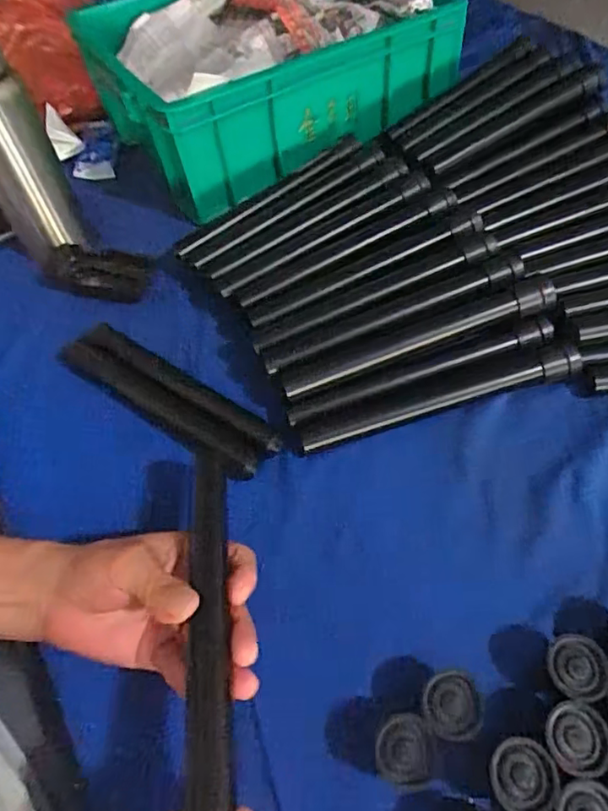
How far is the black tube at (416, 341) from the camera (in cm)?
48.1
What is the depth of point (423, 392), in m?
0.458
